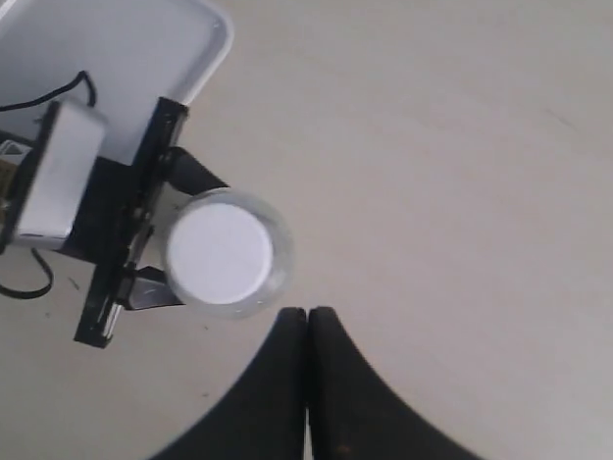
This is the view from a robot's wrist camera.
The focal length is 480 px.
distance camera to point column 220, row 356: 40.9cm.
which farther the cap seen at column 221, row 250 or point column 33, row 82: Point column 33, row 82.
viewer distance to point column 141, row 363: 40.8cm.
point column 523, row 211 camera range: 42.8cm.
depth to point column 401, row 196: 42.6cm.
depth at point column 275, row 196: 42.3cm.
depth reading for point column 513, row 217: 42.7cm.
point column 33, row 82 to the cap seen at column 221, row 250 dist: 34.8cm.
